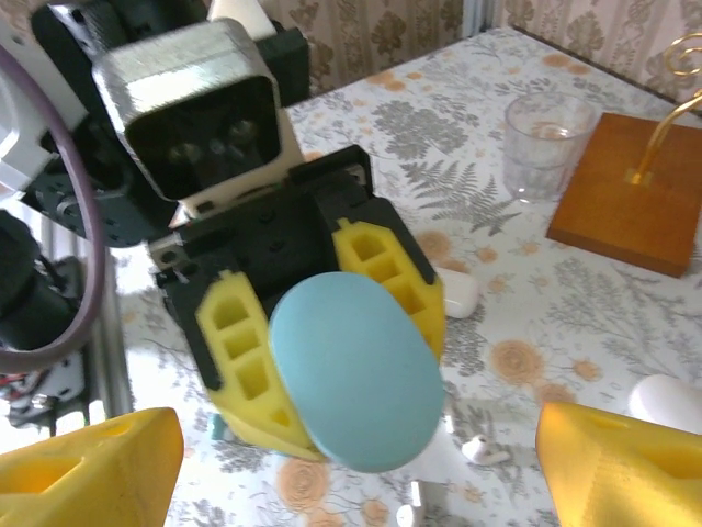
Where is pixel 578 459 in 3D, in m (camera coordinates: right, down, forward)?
(0.041, 0.036, 0.078)

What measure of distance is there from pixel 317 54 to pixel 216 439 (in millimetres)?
617

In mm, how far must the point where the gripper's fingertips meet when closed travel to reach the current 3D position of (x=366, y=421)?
21

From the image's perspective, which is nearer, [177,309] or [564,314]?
[177,309]

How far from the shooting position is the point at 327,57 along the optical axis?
2.370 ft

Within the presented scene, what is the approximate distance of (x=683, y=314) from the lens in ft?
1.184

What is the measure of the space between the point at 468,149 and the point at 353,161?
399 mm

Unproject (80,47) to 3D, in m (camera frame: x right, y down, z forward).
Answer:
(-0.125, -0.099, 0.194)

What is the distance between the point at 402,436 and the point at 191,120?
98mm

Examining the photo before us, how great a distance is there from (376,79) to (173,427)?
67.9 centimetres

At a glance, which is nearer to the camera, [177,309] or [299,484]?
[177,309]

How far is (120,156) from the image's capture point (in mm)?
234

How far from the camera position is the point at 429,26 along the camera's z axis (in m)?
0.772

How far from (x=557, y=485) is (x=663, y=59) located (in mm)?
656

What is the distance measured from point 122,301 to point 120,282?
30mm

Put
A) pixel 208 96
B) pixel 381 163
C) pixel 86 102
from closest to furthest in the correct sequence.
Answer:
pixel 208 96 < pixel 86 102 < pixel 381 163

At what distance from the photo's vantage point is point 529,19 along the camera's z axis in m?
0.708

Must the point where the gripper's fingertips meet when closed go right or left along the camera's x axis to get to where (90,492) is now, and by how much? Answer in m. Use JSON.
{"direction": "left", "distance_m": 0.041}

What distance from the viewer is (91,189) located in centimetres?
21.1

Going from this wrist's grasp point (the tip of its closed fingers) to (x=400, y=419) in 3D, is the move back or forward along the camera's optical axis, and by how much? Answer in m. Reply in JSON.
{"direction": "forward", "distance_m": 0.020}

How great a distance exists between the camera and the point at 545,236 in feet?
1.420

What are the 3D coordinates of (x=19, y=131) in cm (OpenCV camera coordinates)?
(-16.1, -6.3, 20.3)

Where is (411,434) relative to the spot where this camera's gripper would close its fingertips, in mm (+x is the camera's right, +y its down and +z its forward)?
(14, 9, 19)

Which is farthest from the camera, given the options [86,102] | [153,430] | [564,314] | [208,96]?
[564,314]

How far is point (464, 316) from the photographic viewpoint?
1.255 feet

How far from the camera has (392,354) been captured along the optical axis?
120 millimetres

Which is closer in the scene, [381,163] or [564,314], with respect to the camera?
[564,314]
